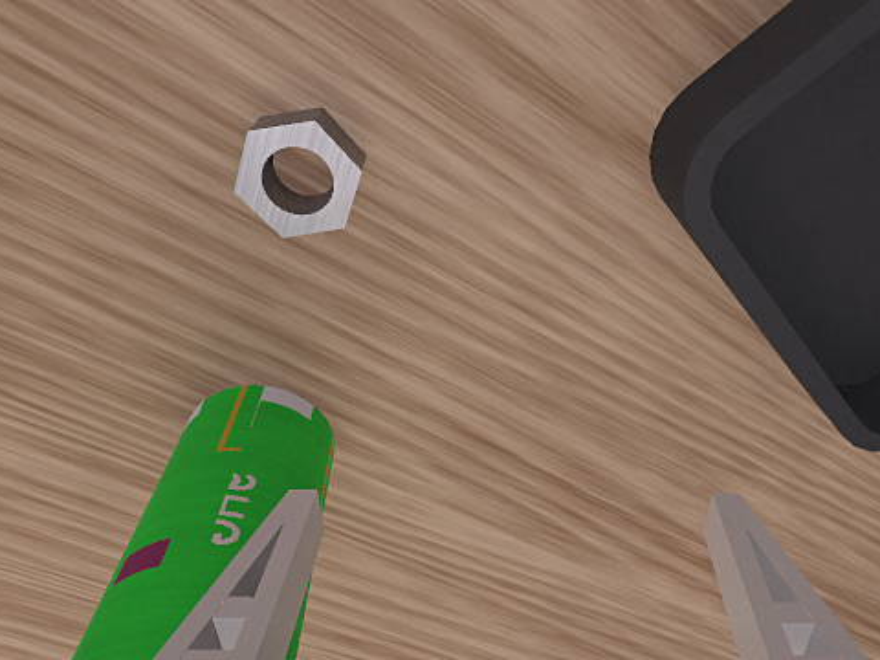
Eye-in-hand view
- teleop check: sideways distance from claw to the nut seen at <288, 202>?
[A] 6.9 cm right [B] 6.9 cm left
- [B]
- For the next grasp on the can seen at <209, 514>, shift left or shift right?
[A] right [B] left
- [B]
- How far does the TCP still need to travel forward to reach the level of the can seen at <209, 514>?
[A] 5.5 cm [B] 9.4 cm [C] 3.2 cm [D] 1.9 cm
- [A]
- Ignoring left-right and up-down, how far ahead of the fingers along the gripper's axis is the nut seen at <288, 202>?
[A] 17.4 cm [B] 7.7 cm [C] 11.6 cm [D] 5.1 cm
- [C]
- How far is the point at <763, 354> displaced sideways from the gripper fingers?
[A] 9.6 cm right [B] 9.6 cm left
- [A]
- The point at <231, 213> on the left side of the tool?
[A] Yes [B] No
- [A]
